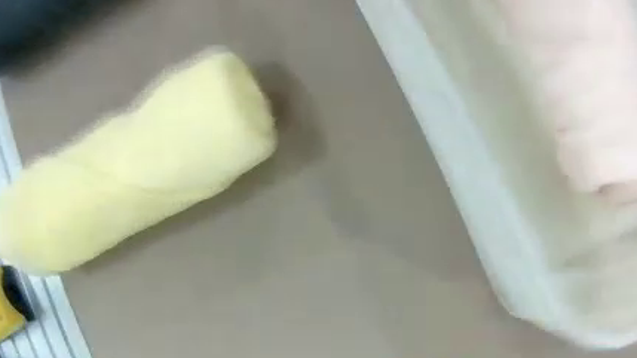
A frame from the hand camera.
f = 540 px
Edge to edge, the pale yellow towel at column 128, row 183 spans 8 cm.
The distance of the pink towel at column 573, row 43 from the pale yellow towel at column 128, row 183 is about 28 cm.
